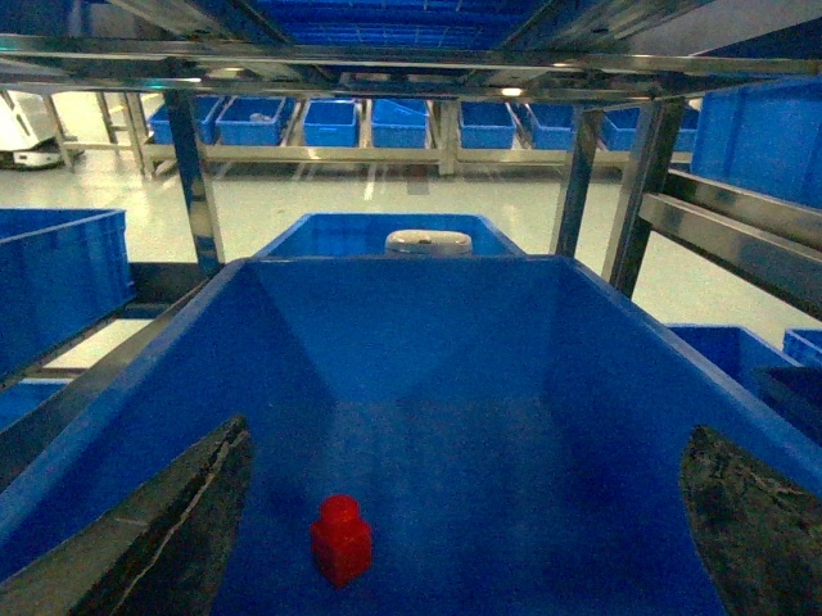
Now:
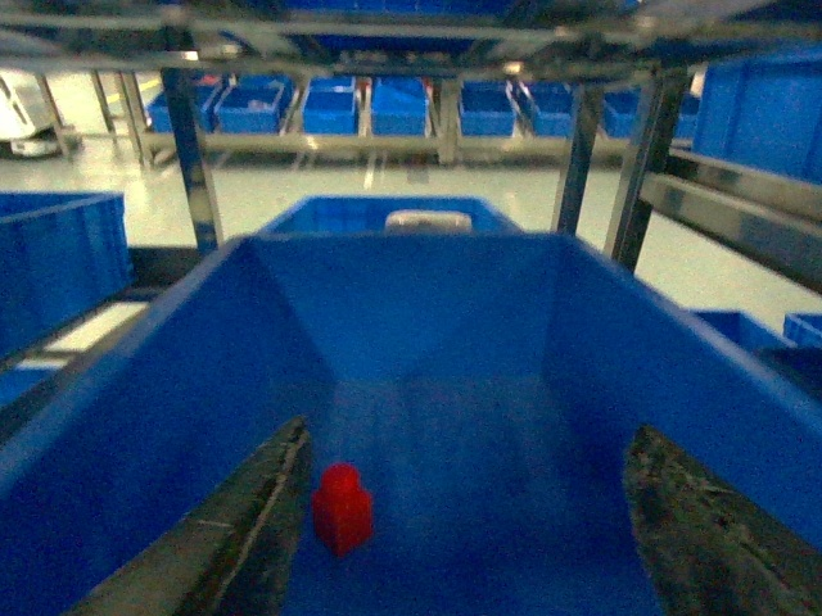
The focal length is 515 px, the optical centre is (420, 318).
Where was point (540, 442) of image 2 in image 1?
[541, 467]
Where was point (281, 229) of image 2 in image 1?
[282, 248]
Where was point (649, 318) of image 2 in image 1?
[650, 348]
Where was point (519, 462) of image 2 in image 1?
[520, 488]
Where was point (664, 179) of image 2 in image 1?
[663, 199]
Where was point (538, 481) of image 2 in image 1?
[539, 509]
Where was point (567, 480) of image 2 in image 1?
[568, 507]
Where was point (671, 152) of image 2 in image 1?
[670, 171]
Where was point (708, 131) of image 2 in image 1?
[707, 147]
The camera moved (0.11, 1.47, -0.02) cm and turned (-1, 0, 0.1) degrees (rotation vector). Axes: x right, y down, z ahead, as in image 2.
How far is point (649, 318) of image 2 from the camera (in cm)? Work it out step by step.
Same point in image 1: (650, 348)
Lens distortion: small
With the camera's turn undone = (650, 348) rotated by (1, 0, -0.1) degrees = (650, 339)
Shift in y = 339 - 318 = 21 px
Pixels from centre = 339 - 318 = 21 px
Depth = (focal length * move down - pixels from centre * move ahead) / shift = (515 * 1.47 - 21 * (-0.02)) / 21 = (757.05 - (-0.42)) / 21 = 757.47 / 21 = 36.1 cm
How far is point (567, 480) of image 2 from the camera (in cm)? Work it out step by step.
Same point in image 1: (568, 507)
Lens distortion: small
With the camera's turn undone = (568, 507) rotated by (1, 0, -0.1) degrees = (567, 497)
Shift in y = 497 - 480 = 17 px
Pixels from centre = 497 - 318 = 179 px
Depth = (focal length * move down - pixels from centre * move ahead) / shift = (515 * 1.47 - 179 * (-0.02)) / 17 = (757.05 - (-3.58)) / 17 = 760.63 / 17 = 44.7 cm
